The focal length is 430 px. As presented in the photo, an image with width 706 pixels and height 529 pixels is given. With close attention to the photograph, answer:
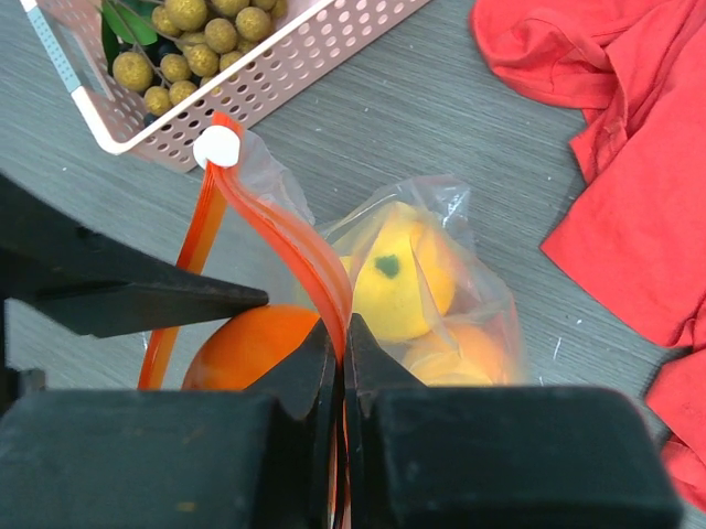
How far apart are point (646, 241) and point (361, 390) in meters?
0.29

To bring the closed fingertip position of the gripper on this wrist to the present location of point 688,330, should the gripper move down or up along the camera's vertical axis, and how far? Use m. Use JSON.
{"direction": "down", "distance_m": 0.023}

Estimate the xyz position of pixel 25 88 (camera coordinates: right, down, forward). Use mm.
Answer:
(-313, -176, 417)

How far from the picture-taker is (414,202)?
32.6cm

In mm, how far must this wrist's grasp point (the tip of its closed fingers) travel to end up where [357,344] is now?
38

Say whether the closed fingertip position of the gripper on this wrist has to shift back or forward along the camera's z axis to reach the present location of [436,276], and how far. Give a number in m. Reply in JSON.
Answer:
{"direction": "forward", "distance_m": 0.134}

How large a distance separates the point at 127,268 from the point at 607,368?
31.2cm

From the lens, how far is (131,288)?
0.14 meters

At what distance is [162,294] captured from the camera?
14.6 centimetres

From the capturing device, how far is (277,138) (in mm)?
364

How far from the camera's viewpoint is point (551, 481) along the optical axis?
0.099 feet

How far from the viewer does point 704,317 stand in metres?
0.28

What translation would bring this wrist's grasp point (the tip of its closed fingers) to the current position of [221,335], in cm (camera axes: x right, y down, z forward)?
(-4.7, 0.8, 2.1)

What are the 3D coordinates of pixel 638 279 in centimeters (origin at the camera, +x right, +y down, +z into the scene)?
(20.2, 0.7, 29.8)

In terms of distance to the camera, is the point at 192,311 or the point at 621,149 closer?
the point at 192,311

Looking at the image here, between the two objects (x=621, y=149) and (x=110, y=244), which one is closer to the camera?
(x=110, y=244)

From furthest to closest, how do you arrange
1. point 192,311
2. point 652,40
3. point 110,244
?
point 652,40
point 192,311
point 110,244

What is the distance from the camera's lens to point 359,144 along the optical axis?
1.152 feet

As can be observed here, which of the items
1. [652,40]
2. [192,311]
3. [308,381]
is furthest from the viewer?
[652,40]

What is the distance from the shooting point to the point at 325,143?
0.36 metres

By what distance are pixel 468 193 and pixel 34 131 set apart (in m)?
0.41

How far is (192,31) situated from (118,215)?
0.17 m

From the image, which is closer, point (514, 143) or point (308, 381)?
point (308, 381)

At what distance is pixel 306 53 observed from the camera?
0.32 metres

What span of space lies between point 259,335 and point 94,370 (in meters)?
0.29

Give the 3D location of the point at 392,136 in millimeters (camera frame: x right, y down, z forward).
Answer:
(36, -107, 347)

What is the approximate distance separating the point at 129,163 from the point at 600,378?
1.385 feet
